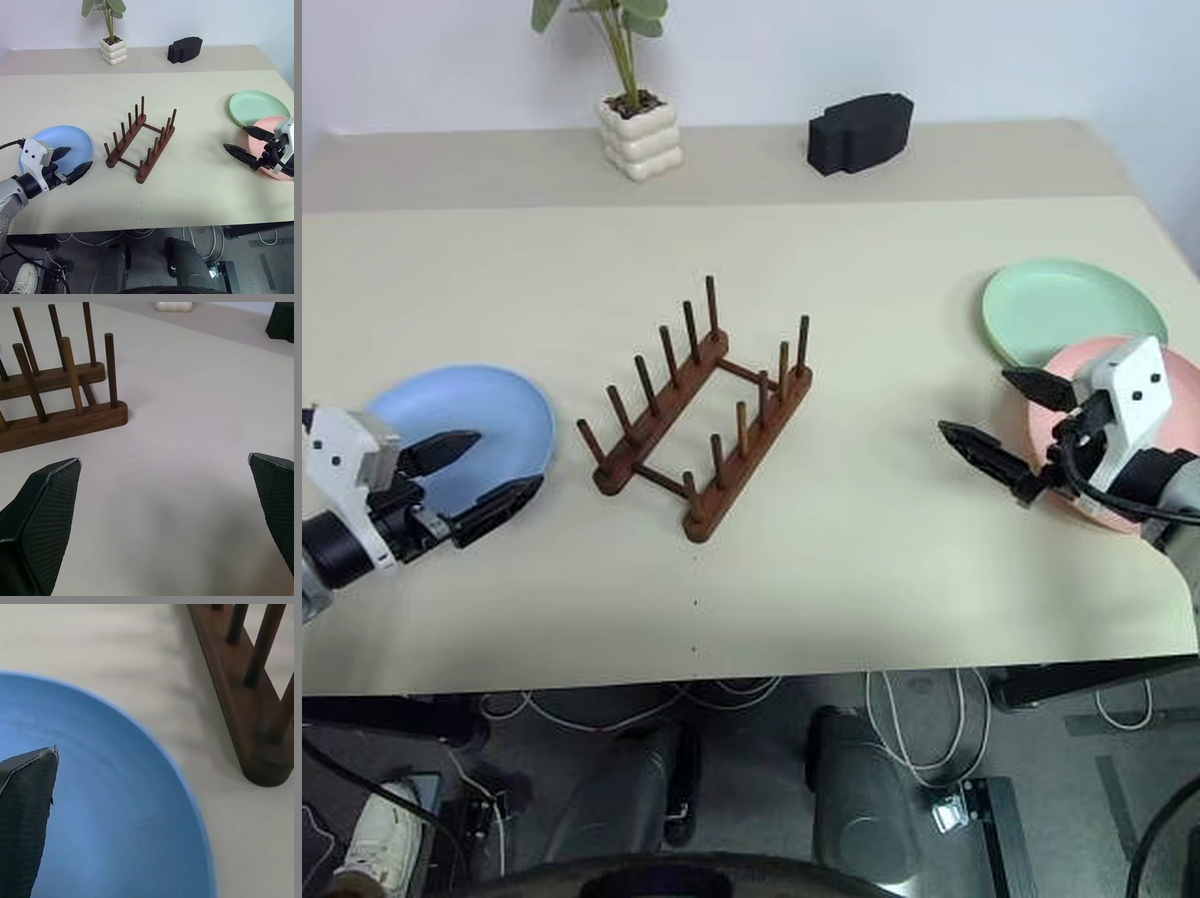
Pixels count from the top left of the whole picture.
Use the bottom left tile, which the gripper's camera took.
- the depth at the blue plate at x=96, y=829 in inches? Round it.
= 6
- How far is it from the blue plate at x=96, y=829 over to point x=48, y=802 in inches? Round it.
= 2
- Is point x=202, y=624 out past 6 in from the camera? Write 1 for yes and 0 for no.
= 1
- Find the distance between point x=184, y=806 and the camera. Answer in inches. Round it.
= 6
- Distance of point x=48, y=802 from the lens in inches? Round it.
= 4
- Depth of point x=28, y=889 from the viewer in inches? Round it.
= 3
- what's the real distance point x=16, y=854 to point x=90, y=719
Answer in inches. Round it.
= 4
